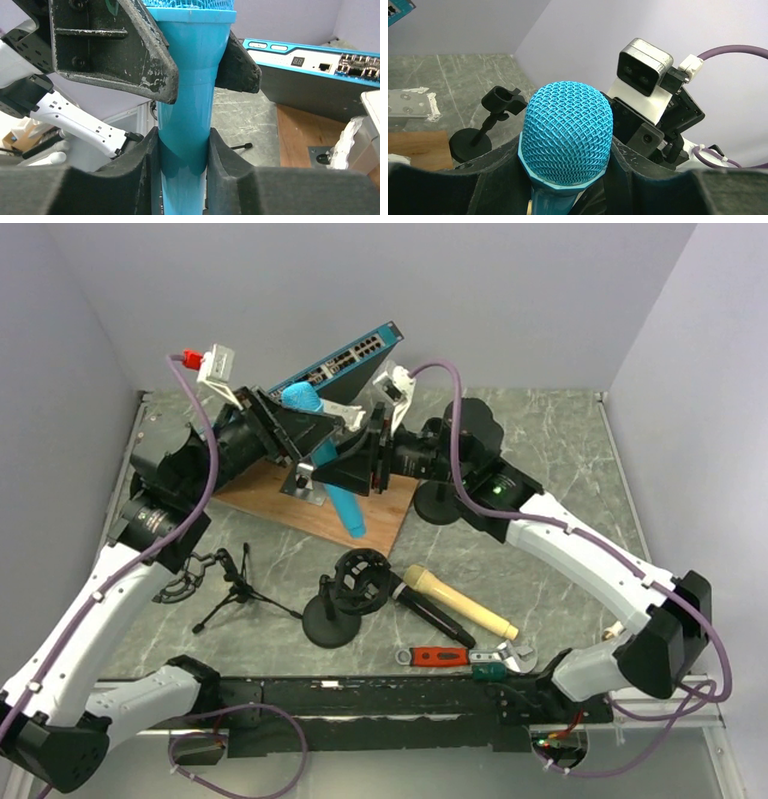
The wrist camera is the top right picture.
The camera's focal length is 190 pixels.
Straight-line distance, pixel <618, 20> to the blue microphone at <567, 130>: 0.74 m.
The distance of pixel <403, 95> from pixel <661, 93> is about 0.31 m.
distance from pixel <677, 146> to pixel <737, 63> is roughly 0.53 m
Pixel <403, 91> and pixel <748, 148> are 0.93 m apart.
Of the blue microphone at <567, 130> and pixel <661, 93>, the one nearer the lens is the blue microphone at <567, 130>.
